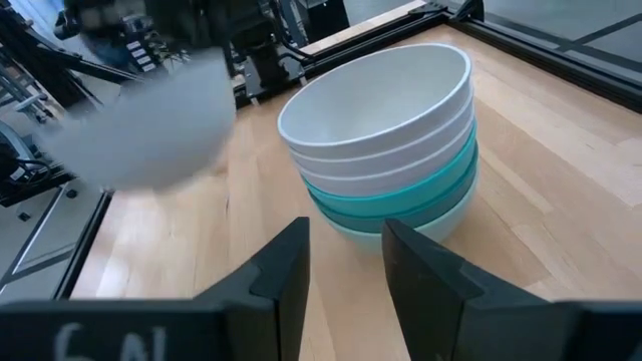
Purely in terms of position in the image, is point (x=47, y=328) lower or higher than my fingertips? lower
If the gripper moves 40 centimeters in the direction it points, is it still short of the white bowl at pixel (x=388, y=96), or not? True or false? false
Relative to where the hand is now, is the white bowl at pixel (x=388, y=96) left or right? right
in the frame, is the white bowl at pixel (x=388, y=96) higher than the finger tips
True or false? true
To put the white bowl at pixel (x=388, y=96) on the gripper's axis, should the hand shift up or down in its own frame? up
